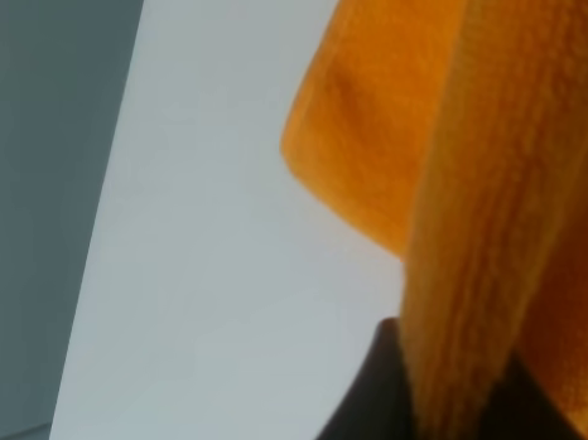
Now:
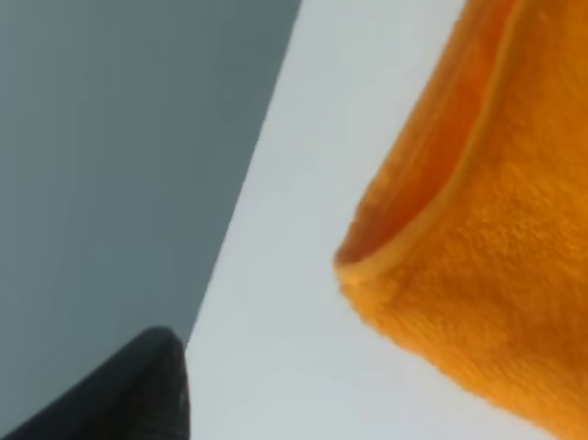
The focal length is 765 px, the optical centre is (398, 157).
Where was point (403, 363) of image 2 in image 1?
[292, 212]
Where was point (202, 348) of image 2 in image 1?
[126, 222]
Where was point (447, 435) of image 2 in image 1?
[331, 264]
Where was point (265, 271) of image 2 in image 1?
[171, 149]
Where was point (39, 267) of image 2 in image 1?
out of view
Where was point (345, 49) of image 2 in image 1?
out of view
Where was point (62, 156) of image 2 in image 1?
out of view
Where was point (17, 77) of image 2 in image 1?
out of view
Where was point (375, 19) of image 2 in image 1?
out of view
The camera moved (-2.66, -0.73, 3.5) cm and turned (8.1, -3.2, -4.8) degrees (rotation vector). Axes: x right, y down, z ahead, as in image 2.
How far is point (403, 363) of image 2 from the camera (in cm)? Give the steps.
Match in image 1: (292, 212)
Lens distortion: small
Without the rotation = (292, 212) rotated by (-8.1, 3.2, 4.8) degrees = (325, 314)
Shift in x = 325 - 403 = -78 px
Pixels from centre = 325 - 398 = -73 px
Depth = (focal length * move right - pixels from centre * move ahead) / shift = (765 * (-2.66) - (-73) * 3.5) / (-78) = (-2034.9 - (-255.5)) / (-78) = -1779.4 / (-78) = 22.8 cm
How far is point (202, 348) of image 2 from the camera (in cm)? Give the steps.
Match in image 1: (126, 222)
Lens distortion: small
Without the rotation = (126, 222) rotated by (-8.1, 3.2, 4.8) degrees = (159, 309)
Shift in x = 159 - 202 = -43 px
Pixels from centre = 159 - 398 = -239 px
Depth = (focal length * move right - pixels from centre * move ahead) / shift = (765 * (-2.66) - (-239) * 3.5) / (-43) = (-2034.9 - (-836.5)) / (-43) = -1198.4 / (-43) = 27.9 cm
